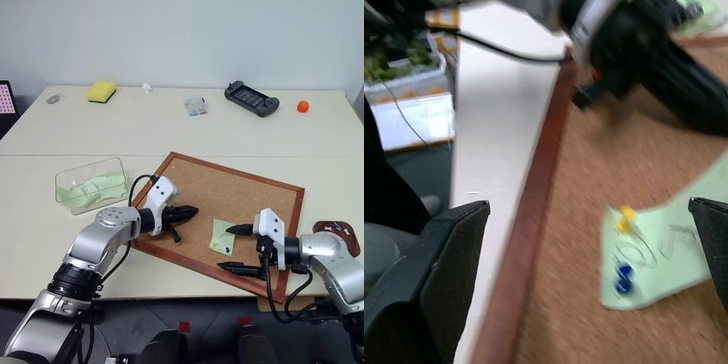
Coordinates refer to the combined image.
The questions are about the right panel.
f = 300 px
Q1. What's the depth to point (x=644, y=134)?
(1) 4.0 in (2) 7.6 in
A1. 2

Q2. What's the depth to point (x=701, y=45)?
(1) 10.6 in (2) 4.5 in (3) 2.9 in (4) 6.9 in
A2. 1

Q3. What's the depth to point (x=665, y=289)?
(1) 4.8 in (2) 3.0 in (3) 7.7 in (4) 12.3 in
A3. 1

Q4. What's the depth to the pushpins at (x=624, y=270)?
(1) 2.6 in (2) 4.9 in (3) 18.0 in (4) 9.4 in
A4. 2

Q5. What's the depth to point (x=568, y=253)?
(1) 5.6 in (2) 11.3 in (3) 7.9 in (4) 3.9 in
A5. 1

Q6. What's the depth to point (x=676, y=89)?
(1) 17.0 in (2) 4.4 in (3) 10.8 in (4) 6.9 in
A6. 4

